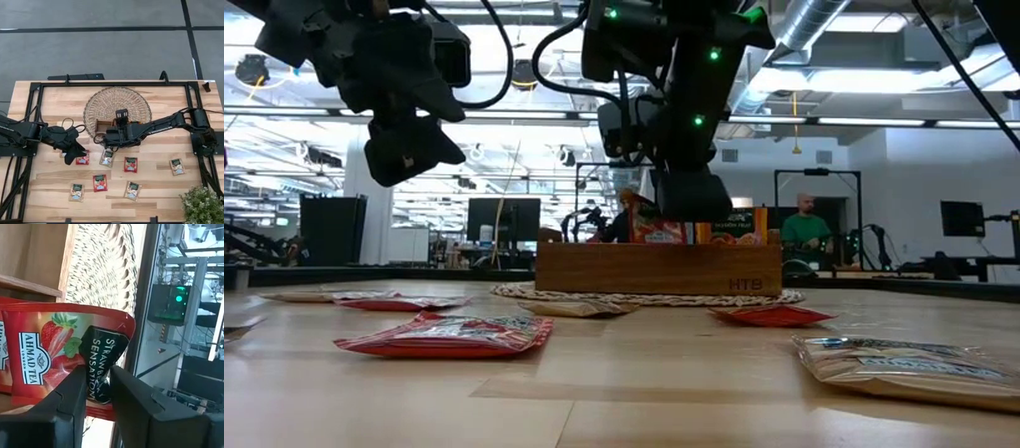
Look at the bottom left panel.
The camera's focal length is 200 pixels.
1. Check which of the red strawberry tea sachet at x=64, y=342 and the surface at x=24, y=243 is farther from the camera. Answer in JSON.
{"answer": "surface at x=24, y=243"}
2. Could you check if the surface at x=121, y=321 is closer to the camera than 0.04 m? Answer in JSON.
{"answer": false}
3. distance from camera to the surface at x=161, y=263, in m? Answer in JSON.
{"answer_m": 2.729}
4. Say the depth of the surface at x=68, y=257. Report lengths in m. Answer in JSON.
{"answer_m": 0.130}
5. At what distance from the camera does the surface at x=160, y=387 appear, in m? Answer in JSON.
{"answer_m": 3.661}
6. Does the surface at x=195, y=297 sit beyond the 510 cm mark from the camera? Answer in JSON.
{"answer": false}
